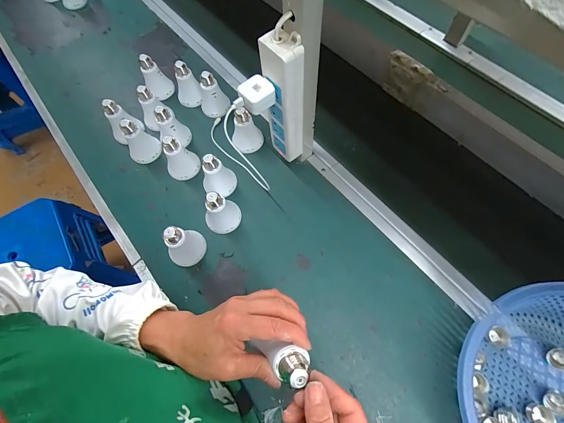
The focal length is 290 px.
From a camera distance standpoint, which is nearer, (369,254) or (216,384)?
(216,384)

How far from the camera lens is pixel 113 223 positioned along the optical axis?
1.829 feet

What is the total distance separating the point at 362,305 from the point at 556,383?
0.28 m

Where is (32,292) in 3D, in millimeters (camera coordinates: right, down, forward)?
(-252, 82, 292)

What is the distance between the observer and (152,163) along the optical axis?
0.61m

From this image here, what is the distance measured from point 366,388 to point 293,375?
253 mm

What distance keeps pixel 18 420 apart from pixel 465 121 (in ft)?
2.34

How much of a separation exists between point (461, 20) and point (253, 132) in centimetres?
55.3

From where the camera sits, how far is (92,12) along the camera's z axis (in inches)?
34.99

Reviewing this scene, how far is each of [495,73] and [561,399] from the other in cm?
64.7

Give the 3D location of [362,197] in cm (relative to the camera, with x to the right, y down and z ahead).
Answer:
(15.3, -2.6, 55.1)

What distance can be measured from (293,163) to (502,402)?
50.2 cm

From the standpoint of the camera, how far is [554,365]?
1.369ft

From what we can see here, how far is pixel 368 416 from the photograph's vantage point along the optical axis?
1.349ft

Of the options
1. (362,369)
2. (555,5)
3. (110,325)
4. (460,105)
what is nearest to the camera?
(555,5)

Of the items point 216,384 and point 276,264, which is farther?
point 276,264

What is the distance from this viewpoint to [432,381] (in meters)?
0.43

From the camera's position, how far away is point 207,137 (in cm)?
64.3

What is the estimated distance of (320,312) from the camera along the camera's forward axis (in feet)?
1.53

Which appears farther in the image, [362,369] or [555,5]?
[362,369]

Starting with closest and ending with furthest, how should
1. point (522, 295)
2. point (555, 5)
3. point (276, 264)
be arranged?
point (555, 5)
point (522, 295)
point (276, 264)

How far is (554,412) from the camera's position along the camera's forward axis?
38.2cm

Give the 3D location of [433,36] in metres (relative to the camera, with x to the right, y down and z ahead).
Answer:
(0.385, -0.446, 0.735)
